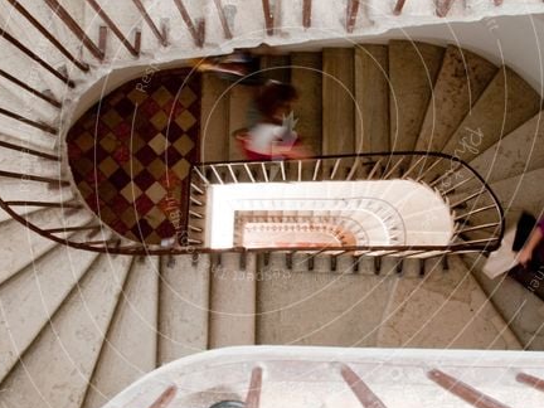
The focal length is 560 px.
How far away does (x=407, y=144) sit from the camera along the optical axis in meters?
4.00

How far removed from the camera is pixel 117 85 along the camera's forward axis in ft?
13.2

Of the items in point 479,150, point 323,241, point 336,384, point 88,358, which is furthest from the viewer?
point 323,241

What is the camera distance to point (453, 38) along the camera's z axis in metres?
3.70

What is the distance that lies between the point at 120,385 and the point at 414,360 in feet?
6.35

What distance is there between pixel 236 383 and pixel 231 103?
282 centimetres

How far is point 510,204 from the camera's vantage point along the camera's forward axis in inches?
141

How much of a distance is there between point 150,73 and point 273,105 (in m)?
1.02

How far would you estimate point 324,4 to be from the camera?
210 cm

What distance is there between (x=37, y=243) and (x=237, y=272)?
3.80 feet

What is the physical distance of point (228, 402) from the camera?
1.72m

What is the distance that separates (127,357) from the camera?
10.4 ft

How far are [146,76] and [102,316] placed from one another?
6.28ft

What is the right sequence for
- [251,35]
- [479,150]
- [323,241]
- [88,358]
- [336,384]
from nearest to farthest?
[336,384], [251,35], [88,358], [479,150], [323,241]

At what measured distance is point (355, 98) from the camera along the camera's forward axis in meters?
3.97

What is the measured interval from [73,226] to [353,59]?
2.24 meters

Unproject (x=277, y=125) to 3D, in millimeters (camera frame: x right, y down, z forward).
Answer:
(40, -547, 3843)

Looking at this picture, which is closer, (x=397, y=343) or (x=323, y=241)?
(x=397, y=343)

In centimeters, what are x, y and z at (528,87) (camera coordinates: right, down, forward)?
(177, -81, 380)

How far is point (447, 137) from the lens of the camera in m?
3.87

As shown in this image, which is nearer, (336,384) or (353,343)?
(336,384)

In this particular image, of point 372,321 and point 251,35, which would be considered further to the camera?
point 372,321

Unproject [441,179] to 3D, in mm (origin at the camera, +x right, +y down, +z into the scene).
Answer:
(1216, -179, 3978)
